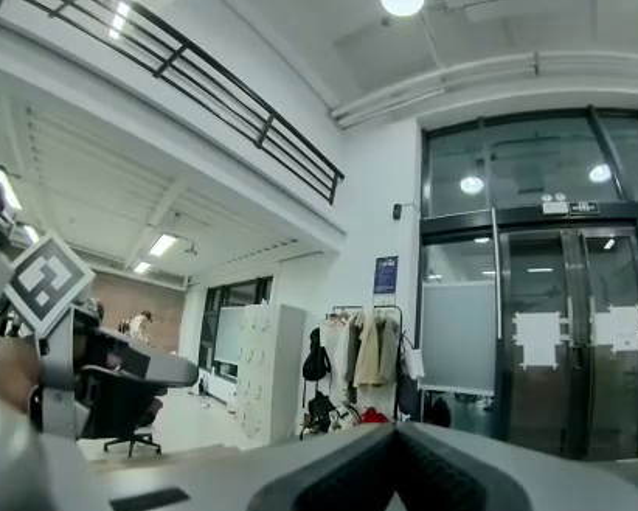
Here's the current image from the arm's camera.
The surface at x=371, y=323 — depth (feet)? Round it. 7ft.
Please determine how far apart the surface at x=371, y=323 and the surface at x=373, y=202 are. Use feet. Round it. 6ft.
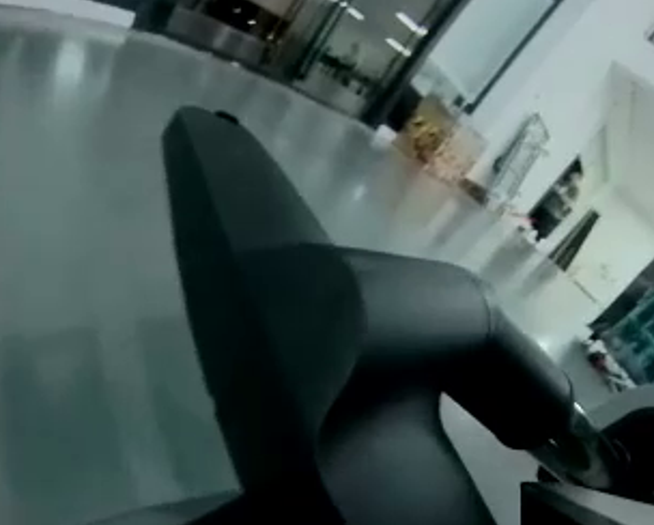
The surface at x=541, y=136 — depth (feet)? Round it. 10ft.
Please determine how far apart the surface at x=476, y=100 and the surface at x=551, y=128 are. Use feet. Round it. 4ft.
